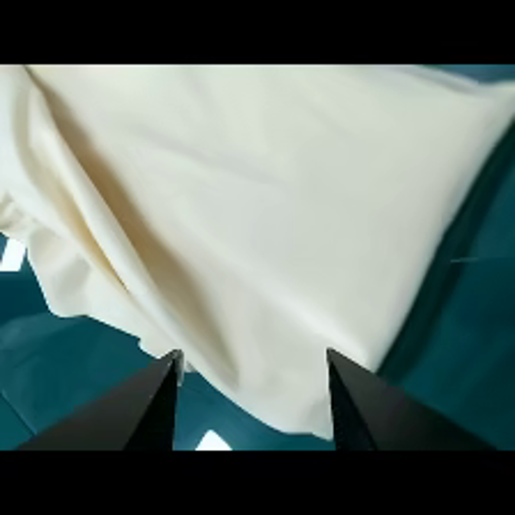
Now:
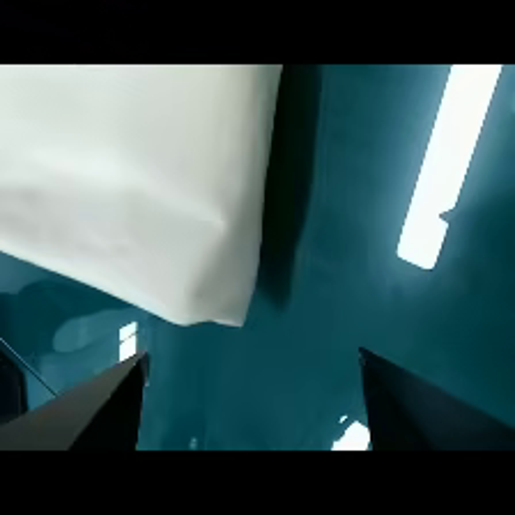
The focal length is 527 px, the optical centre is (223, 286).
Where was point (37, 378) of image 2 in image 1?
[0, 394]
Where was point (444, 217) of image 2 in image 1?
out of view
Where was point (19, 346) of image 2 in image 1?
out of view
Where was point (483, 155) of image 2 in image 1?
out of view
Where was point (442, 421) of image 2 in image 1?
on the gripper
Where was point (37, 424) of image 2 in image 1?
on the gripper
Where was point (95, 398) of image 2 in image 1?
on the gripper
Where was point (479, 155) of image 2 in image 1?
out of view
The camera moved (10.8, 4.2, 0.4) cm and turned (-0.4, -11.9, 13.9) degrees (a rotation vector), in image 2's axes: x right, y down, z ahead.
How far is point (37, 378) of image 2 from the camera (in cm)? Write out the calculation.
In image 1: (0, 394)
Lens distortion: small
With the camera's turn undone = (0, 394) rotated by (0.4, 11.9, -13.9) degrees = (149, 419)
Shift in x = 149 − 37 = 112 px
Pixels from centre = 149 − 223 = -74 px
Depth = (focal length × move right − pixels from centre × move ahead) ÷ shift = (527 × 10.8 − (-74) × 0.4) ÷ 112 = (5691.6 − (-29.6)) ÷ 112 = 5721.2 ÷ 112 = 51.1 cm
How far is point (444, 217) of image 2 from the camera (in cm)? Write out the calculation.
In image 1: out of view, so can't triangulate
Estimated depth ≈ 20.1 cm
